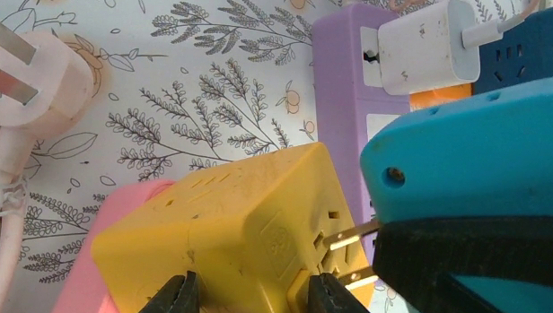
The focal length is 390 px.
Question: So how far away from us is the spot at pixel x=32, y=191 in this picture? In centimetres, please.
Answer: 14.5 cm

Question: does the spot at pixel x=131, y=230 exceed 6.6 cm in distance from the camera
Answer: yep

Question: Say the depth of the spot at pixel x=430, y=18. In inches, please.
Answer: 8.0 in

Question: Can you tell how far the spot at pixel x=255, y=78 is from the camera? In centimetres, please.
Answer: 21.3 cm

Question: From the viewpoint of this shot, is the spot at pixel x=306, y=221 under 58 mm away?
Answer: nope

